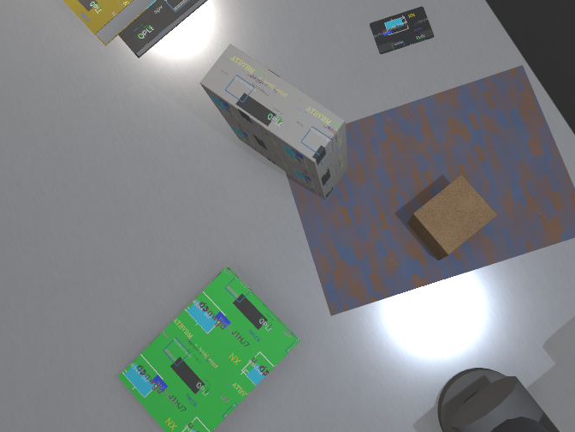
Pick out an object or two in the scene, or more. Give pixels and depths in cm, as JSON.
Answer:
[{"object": "card", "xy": [401, 30], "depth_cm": 78.9}, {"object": "box", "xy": [279, 120], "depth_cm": 57.5}, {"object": "book", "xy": [209, 357], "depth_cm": 72.4}]

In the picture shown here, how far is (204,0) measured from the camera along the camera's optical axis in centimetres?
83.7

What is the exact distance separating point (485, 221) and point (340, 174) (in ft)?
0.680

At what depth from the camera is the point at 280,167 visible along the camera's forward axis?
0.773 metres

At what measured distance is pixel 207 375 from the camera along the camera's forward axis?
720 millimetres

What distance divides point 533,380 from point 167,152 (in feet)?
2.005

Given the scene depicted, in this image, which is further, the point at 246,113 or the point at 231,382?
the point at 231,382

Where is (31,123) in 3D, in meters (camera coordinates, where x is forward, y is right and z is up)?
(0.842, -0.402, 0.144)

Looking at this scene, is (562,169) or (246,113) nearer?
(246,113)

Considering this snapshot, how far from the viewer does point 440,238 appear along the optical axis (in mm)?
648

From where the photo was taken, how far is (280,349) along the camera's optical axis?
71.3 cm

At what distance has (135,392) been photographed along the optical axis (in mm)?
729

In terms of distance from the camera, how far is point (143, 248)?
0.785m

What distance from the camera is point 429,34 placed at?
30.81 inches

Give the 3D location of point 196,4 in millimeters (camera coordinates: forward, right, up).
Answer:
(833, -143, 332)

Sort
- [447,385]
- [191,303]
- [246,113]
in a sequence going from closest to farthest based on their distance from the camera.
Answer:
1. [246,113]
2. [447,385]
3. [191,303]

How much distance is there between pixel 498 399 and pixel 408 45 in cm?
51.4

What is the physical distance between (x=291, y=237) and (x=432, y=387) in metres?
0.281
